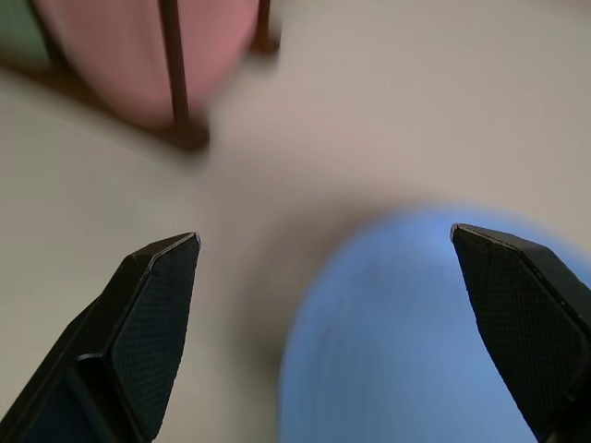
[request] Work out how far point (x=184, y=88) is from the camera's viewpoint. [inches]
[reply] 7.2 in.
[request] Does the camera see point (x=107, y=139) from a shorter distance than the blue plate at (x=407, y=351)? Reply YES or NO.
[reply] NO.
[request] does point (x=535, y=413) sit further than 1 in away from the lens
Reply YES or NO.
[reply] YES.
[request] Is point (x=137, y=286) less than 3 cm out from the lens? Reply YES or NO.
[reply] NO.
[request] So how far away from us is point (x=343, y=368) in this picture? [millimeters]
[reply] 161 mm.
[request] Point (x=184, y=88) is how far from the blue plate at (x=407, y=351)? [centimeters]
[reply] 16.9 cm.
